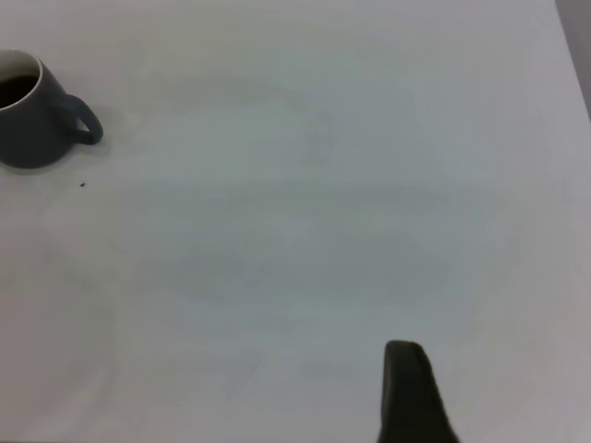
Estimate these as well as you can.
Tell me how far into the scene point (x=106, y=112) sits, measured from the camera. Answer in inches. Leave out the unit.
23.7

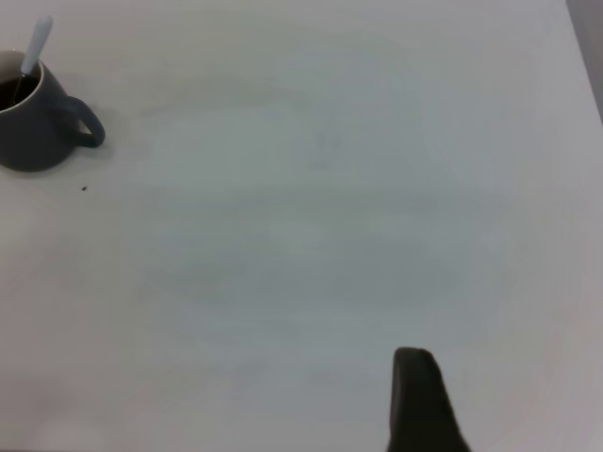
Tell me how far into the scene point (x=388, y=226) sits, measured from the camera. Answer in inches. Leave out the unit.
21.2

